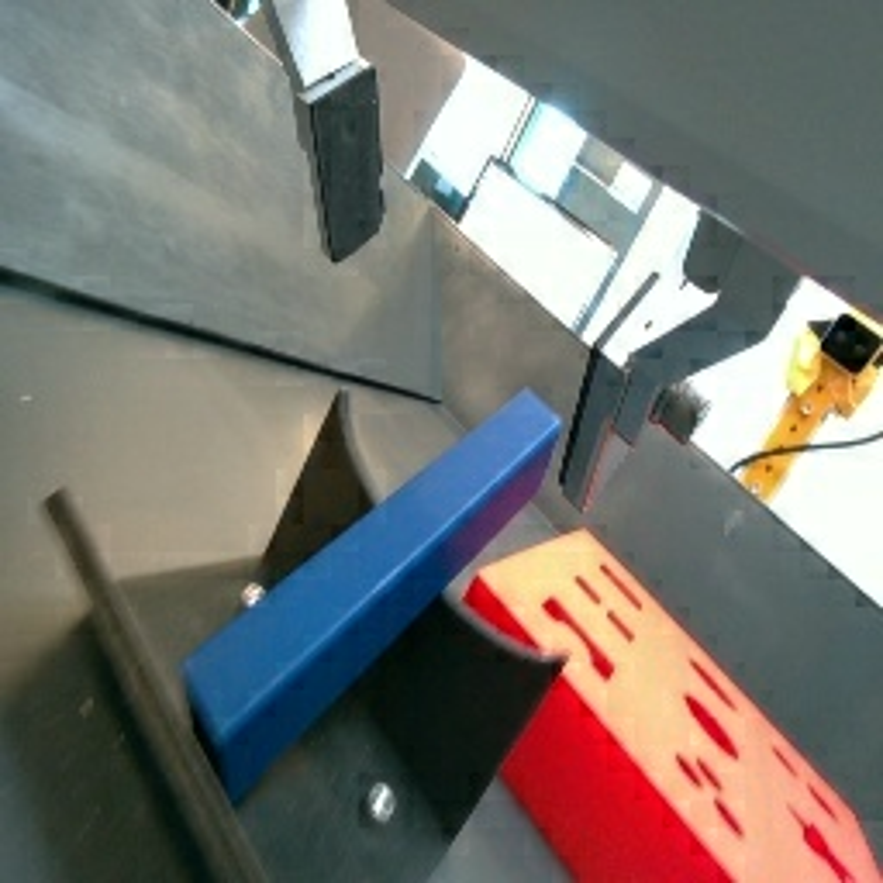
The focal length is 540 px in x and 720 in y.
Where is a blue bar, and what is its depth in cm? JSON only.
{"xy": [256, 684], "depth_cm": 13.3}
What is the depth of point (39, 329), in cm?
26.5
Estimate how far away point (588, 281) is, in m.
2.729
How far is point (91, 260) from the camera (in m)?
0.306
